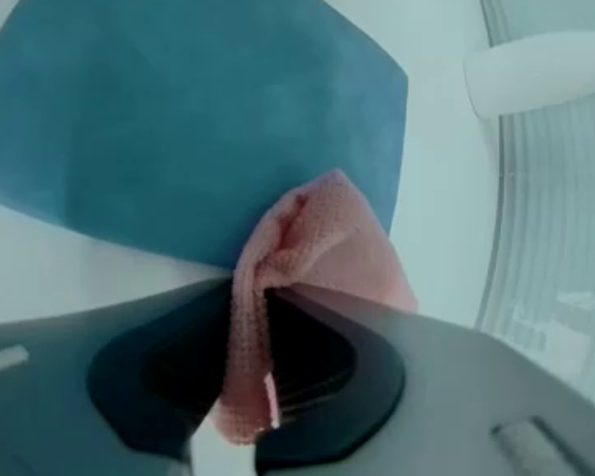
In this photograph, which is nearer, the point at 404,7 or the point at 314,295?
the point at 314,295

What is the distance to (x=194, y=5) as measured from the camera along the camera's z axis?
67 millimetres

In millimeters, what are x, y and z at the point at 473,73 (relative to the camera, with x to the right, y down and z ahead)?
(235, -185, 247)

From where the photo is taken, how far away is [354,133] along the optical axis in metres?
0.132

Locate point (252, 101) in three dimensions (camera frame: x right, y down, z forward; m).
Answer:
(-0.018, -0.057, 0.094)

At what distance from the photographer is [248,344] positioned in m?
0.108

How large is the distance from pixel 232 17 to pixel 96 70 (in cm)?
6.3

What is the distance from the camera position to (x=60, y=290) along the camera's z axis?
78 mm

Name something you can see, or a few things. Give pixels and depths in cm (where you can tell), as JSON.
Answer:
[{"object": "cloth", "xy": [318, 243]}, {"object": "notebook", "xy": [166, 98], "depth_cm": 7.3}]

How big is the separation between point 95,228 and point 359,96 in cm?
14.8

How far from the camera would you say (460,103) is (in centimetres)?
25.2

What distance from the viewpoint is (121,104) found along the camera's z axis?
0.065 m

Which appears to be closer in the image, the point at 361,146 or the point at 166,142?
the point at 166,142

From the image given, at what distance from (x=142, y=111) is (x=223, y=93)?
3.4 centimetres

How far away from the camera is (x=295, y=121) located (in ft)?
0.355

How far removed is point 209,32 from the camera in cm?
7.4

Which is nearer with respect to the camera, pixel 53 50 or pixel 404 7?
pixel 53 50

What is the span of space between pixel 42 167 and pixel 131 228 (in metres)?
0.039
